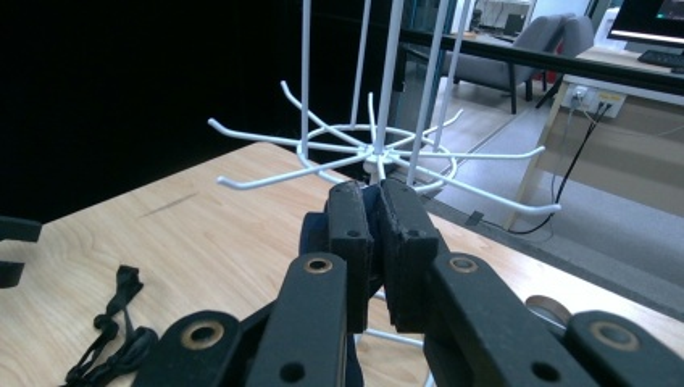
Does the camera see point (629, 291) from a shorter distance than point (45, 352)? Yes or no?
no
Checking: how far is point (45, 352) from point (70, 316)?
about 0.04 m
What's the depth of point (62, 221) in this frame?
about 0.45 m
From where this photo was taken, how far away is point (557, 102)?
about 1.26 m
